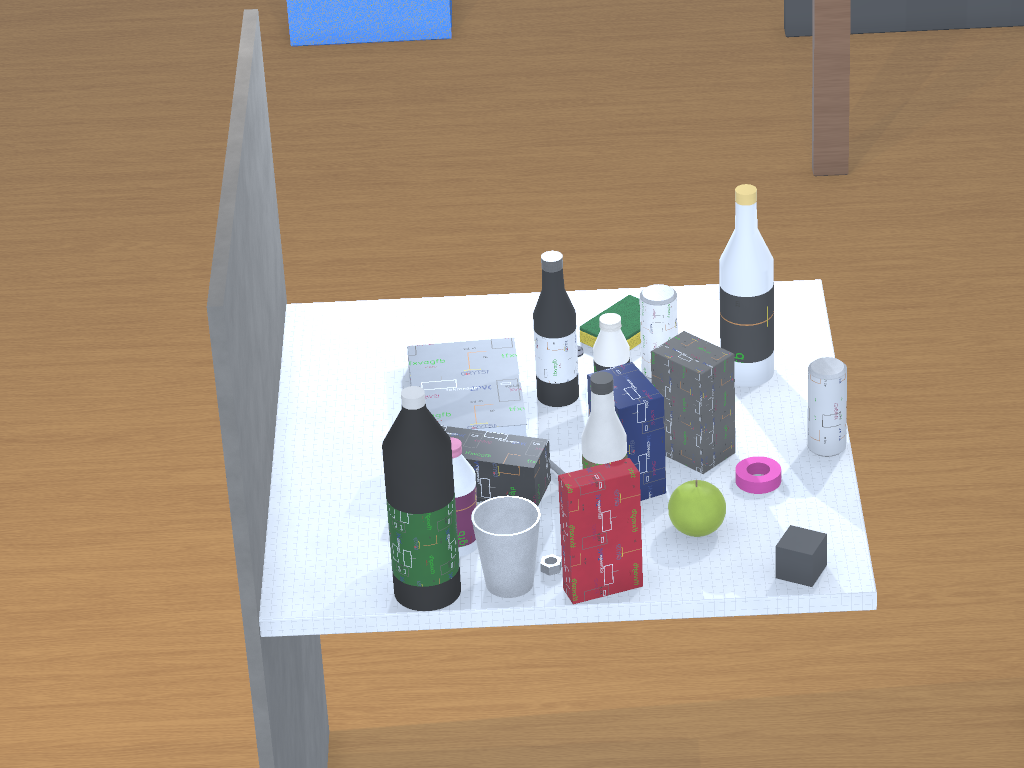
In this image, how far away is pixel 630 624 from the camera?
553.6 cm

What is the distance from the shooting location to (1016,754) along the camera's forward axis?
204.89 inches

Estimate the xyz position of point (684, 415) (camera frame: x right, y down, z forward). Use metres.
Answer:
(0.235, 0.043, 4.416)

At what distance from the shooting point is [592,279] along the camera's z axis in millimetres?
6484

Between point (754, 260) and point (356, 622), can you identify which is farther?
point (754, 260)

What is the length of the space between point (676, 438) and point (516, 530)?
12.57 inches

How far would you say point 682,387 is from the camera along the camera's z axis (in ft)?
14.415

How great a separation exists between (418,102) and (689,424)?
284.2 centimetres

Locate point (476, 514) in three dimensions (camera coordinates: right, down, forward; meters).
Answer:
(-0.046, 0.169, 4.211)

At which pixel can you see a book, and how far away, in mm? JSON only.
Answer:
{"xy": [471, 384], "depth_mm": 4593}

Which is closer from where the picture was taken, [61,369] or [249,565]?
[249,565]

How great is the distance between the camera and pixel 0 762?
17.405 ft

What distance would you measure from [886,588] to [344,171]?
6.017ft

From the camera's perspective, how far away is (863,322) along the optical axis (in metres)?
6.304

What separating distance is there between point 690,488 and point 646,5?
3.347 meters

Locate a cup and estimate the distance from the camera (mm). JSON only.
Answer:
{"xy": [507, 543], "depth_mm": 4167}

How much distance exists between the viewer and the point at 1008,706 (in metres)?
5.306

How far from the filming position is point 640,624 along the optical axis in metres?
5.535

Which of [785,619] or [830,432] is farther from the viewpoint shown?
[785,619]
